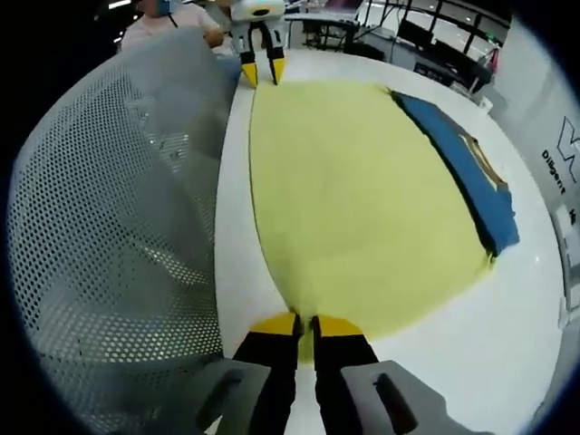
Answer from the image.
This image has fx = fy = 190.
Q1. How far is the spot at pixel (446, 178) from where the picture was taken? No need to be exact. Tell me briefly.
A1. The spot at pixel (446, 178) sits about 7 inches away.

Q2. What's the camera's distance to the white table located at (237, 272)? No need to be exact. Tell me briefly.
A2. Maybe 5 inches.

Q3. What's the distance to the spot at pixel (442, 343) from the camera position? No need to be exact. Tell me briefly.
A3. That's 4 inches.

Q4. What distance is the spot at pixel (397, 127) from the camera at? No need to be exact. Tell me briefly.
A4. It's about 9 inches away.

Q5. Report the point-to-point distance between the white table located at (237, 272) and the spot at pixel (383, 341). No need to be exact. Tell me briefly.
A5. roughly 5 inches

